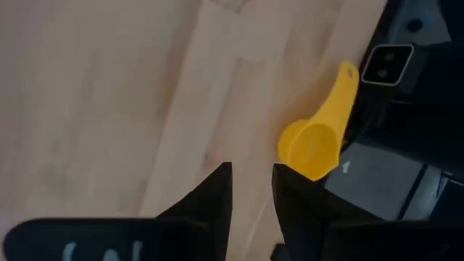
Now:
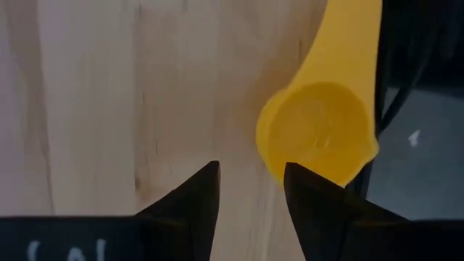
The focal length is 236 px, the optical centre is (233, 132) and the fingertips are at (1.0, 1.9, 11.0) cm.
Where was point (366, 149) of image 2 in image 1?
[333, 162]
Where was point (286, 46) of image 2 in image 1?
[309, 92]
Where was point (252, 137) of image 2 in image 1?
[275, 140]
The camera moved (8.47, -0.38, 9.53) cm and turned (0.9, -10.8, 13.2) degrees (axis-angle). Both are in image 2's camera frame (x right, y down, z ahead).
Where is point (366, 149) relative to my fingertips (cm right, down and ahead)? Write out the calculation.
Match in image 1: (333, 162)
Lens distortion: small
Corrected for the turn = (333, 162) rotated by (-0.9, 10.8, -13.2) degrees = (396, 137)
Disparity in x = 396 - 366 = 30 px
Pixels from centre = 396 - 233 = 163 px
Depth = (focal length × move right - pixels from centre × move ahead) / disparity = (236 × 8.47 - 163 × 9.53) / 30 = (1998.92 - 1553.39) / 30 = 445.53 / 30 = 14.9 cm
Right of the camera = (x - centre x) × depth / focal length = (366 - 233) × 14.9 / 236 = 8.4 cm
Down from the camera = (y - centre y) × depth / focal length = (149 - 132) × 14.9 / 236 = 1.1 cm
From the fingertips = (right, down, depth) - fingertips = (8.4, 1.1, 14.9) - (1.0, 1.9, 11.0) = (7.4, -0.8, 3.9) cm
Between the fingers? no
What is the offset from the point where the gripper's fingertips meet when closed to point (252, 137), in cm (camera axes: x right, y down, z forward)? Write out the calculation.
Match in image 1: (275, 140)
Lens distortion: small
Corrected for the turn = (275, 140) rotated by (-0.9, 10.8, -13.2) degrees = (324, 129)
Disparity in x = 324 - 252 = 72 px
Pixels from centre = 324 - 233 = 91 px
Depth = (focal length × move right - pixels from centre × move ahead) / disparity = (236 × 8.47 - 91 × 9.53) / 72 = (1998.92 - 867.23) / 72 = 1131.69 / 72 = 15.7 cm
Right of the camera = (x - centre x) × depth / focal length = (252 - 233) × 15.7 / 236 = 1.3 cm
Down from the camera = (y - centre y) × depth / focal length = (137 - 132) × 15.7 / 236 = 0.3 cm
From the fingertips = (right, down, depth) - fingertips = (1.3, 0.3, 15.7) - (1.0, 1.9, 11.0) = (0.3, -1.6, 4.7) cm
Between the fingers? no
